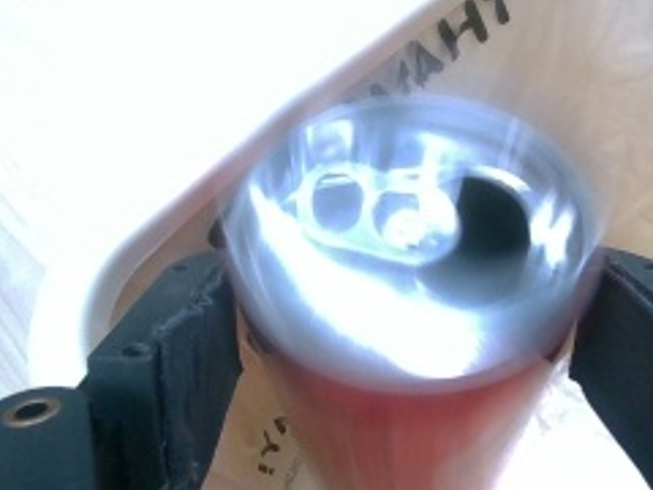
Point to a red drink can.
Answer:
(412, 328)

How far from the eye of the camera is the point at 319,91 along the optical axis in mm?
114

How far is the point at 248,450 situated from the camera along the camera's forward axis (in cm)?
22.2

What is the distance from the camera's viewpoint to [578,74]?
0.525 ft

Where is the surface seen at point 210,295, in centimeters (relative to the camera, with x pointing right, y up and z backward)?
(-1.6, -0.7, -8.4)

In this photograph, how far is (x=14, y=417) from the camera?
64 mm

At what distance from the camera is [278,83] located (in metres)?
0.104

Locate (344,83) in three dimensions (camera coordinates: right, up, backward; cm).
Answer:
(0.4, 3.2, -11.8)

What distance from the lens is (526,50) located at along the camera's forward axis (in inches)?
6.26

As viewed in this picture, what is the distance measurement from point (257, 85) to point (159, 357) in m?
0.267

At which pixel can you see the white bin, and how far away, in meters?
[118, 259], 0.100 meters

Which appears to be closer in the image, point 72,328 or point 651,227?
point 72,328

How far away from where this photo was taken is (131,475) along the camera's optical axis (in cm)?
7.0

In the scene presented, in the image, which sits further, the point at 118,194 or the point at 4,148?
the point at 4,148

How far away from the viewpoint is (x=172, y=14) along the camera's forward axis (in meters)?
0.352

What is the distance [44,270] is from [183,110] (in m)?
0.106

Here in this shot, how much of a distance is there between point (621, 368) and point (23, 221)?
0.279 m

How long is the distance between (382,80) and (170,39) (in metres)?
0.250

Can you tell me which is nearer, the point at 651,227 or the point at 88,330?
the point at 88,330
